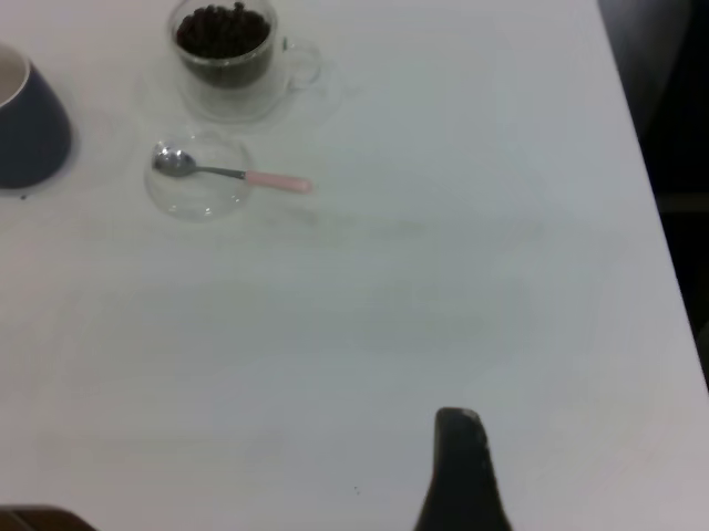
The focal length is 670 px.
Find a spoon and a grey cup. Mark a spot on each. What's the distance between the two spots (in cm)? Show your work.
Spoon: at (173, 163), depth ≈ 55.7 cm
Grey cup: at (36, 129), depth ≈ 50.9 cm
Gap in the image plane ≈ 9.1 cm
Depth gap = 55.7 − 50.9 = 4.8 cm
Total distance = √(gap in the image plane² + depth gap²) = √(9.1² + 4.8²) = 10.3 cm
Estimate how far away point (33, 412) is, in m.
0.462
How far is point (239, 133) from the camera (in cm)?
57.9
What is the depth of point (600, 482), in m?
0.445
